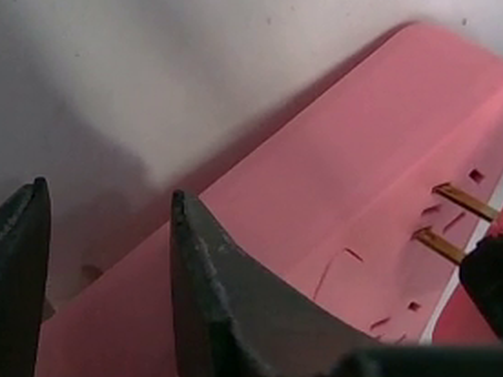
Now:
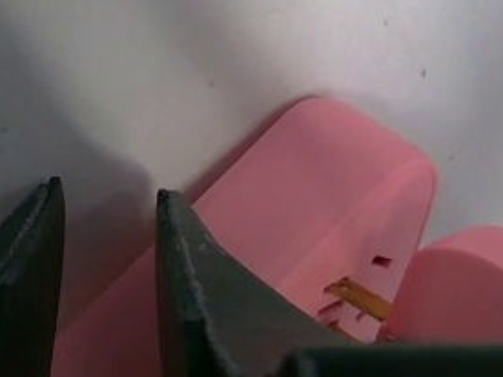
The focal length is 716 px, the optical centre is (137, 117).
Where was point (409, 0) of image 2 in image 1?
out of view
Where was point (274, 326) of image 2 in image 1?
on the gripper
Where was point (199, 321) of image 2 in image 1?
on the gripper
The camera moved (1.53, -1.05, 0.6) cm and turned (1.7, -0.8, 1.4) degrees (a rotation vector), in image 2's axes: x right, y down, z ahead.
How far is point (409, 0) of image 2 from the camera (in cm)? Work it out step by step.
Same point in image 1: out of view, so can't triangulate
Depth ≈ 16.6 cm
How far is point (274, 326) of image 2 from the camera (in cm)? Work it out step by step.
Same point in image 1: it moves with the camera, so can't triangulate
Depth ≈ 7.8 cm
